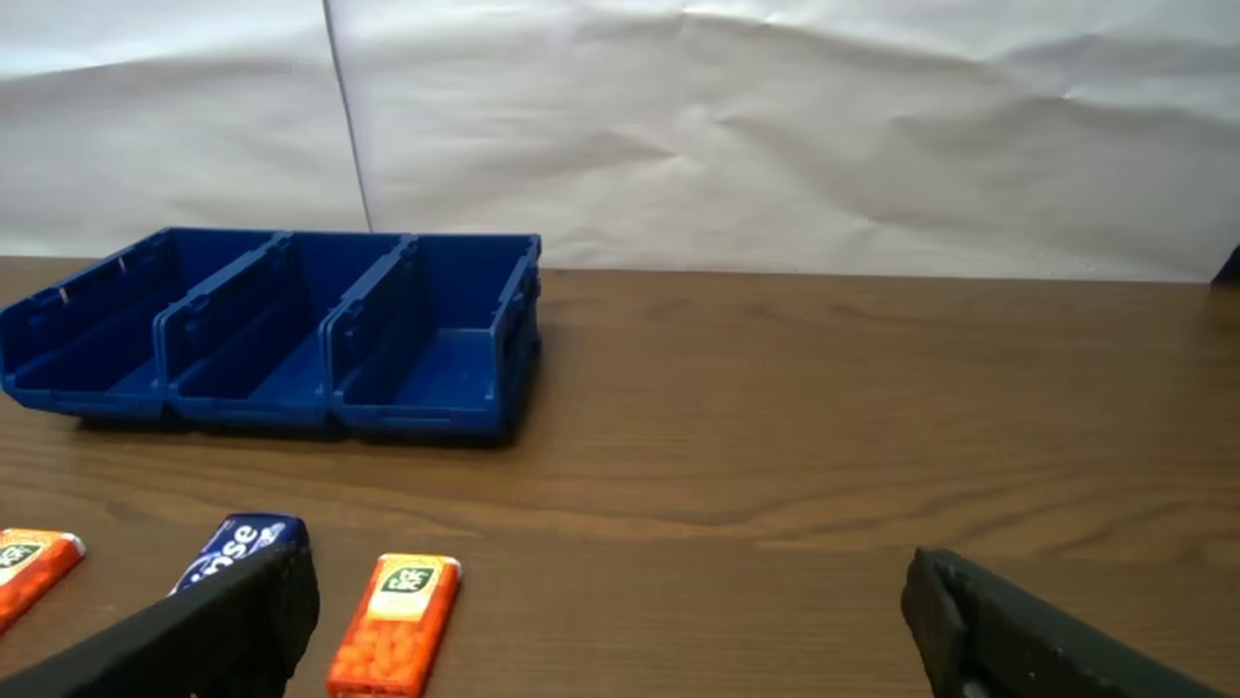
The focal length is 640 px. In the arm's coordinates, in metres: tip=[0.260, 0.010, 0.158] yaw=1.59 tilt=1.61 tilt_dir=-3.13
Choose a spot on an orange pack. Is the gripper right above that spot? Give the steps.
Orange pack: pixel (398, 621)
Going straight down, the gripper lands: below the picture
Offset right in the picture ≈ -0.095 m
Offset up in the picture ≈ 0.084 m
Picture right, in the arm's axes = (cos(yaw), sin(yaw)) = (cos(1.59), sin(1.59)) = (-0.019, 1.000)
Picture up, in the arm's axes = (-sin(yaw), cos(yaw)) = (-1.000, -0.019)
Move = offset right × picture right + offset up × picture up = -0.095 × (-0.019, 1.000) + 0.084 × (-1.000, -0.019) = (-0.082, -0.097) m
Target = tip + move = (0.260, 0.010) + (-0.082, -0.097) = (0.178, -0.087) m
Distance to move = √((-0.082)² + (-0.097)²) = 0.127 m
Lined up (within 0.02 m)? 0.127 ≥ 0.02, so no
